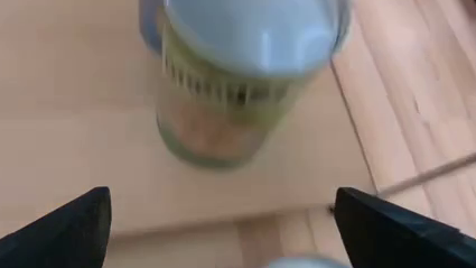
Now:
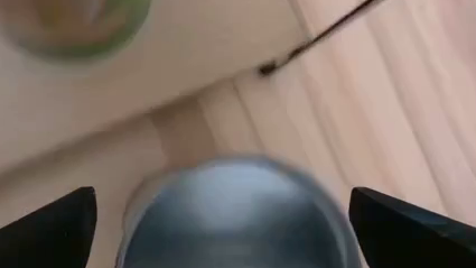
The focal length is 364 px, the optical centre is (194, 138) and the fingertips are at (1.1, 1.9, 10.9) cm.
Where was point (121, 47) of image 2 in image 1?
[237, 168]
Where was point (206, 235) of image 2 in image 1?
out of view
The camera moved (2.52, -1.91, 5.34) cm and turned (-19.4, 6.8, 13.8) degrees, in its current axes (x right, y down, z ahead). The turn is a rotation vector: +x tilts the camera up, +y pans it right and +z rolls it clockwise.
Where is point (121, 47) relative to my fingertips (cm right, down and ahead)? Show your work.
In image 1: (237, 168)
Lens distortion: small
Without the rotation = (237, 168) rotated by (19.4, -6.8, -13.8) degrees = (185, 38)
Parallax in x = 185 - 121 = 64 px
Pixels from centre = 185 - 194 = -9 px
Depth = (focal length * move right - pixels from centre * move ahead) / parallax = (364 * 2.52 - (-9) * 5.34) / 64 = (917.28 - (-48.06)) / 64 = 965.34 / 64 = 15.1 cm
Right of the camera = (x - centre x) * depth / focal length = (121 - 194) * 15.1 / 364 = -3.0 cm
Down from the camera = (y - centre y) * depth / focal length = (47 - 138) * 15.1 / 364 = -3.8 cm
From the fingertips = (right, down, depth) - fingertips = (-3.0, -3.8, 15.1) - (1.1, 1.9, 10.9) = (-4.1, -5.7, 4.2) cm
Between the fingers? no
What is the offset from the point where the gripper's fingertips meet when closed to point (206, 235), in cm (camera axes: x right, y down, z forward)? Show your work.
In image 1: out of view, so can't triangulate
Estimated depth ~ 10.3 cm
Right of the camera = (x - centre x) * depth / focal length = (206 - 194) * 10.3 / 364 = 0.3 cm
Down from the camera = (y - centre y) * depth / focal length = (235 - 138) * 10.3 / 364 = 2.7 cm
From the fingertips = (right, down, depth) - fingertips = (0.3, 2.7, 10.3) - (1.1, 1.9, 10.9) = (-0.8, 0.8, -0.6) cm
Between the fingers? yes
